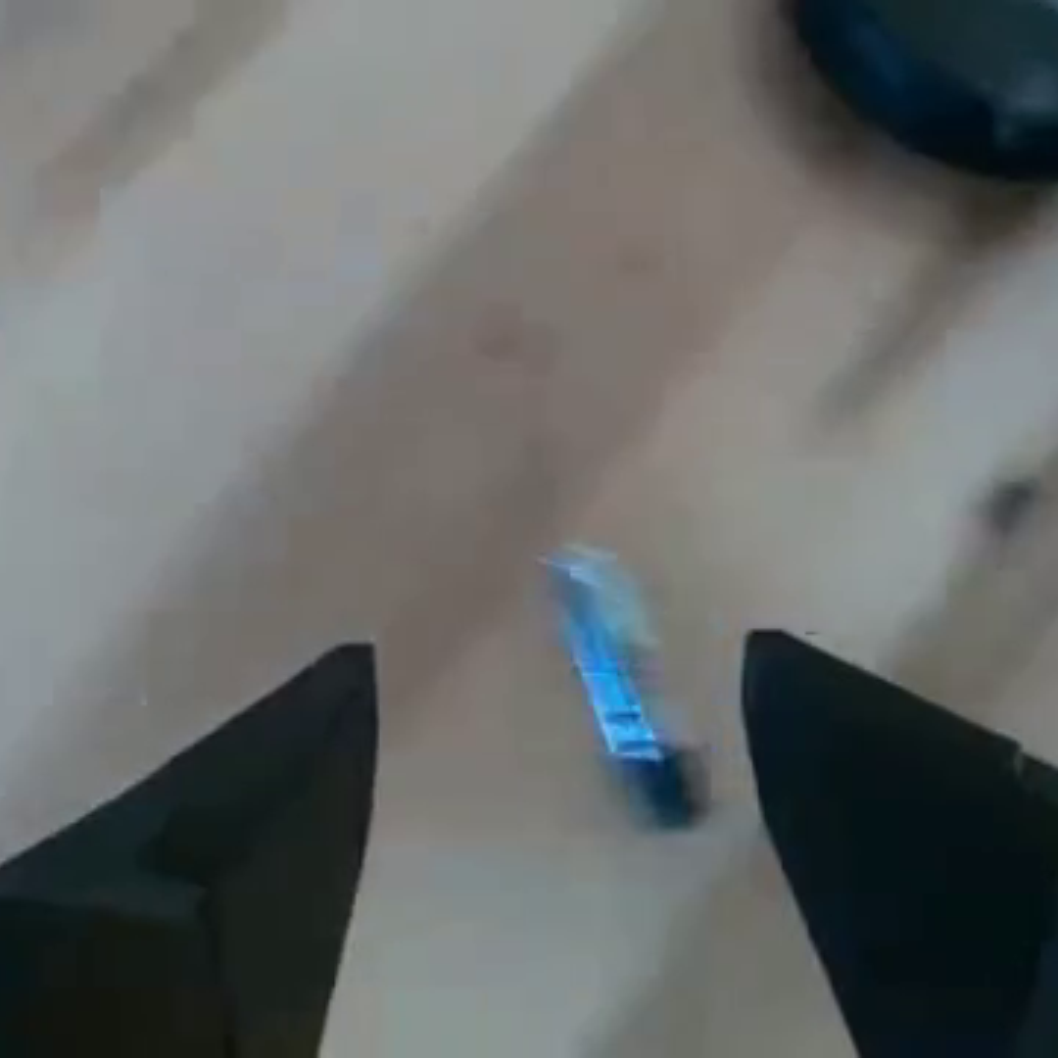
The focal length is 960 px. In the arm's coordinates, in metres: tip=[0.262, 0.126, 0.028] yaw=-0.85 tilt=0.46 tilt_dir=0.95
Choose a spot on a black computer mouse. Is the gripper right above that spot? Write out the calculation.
Black computer mouse: pixel (1035, 89)
Going straight down, the gripper lands at: (566, 670)
Error right in the picture ≈ 0.062 m
Error up in the picture ≈ 0.077 m
Picture right, in the arm's axes = (cos(yaw), sin(yaw)) = (cos(-0.85), sin(-0.85)) = (0.660, -0.751)
Picture up, in the arm's axes = (-sin(yaw), cos(yaw)) = (0.751, 0.660)
Move = error right · picture right + error up · picture up = 0.062 · (0.660, -0.751) + 0.077 · (0.751, 0.660) = (0.099, 0.004) m
Goal = tip + move = (0.262, 0.126) + (0.099, 0.004) = (0.361, 0.130) m
Length of the move = √(0.099² + 0.004²) = 0.099 m
Lined up (within 0.02 m)? 0.099 ≥ 0.02, so no
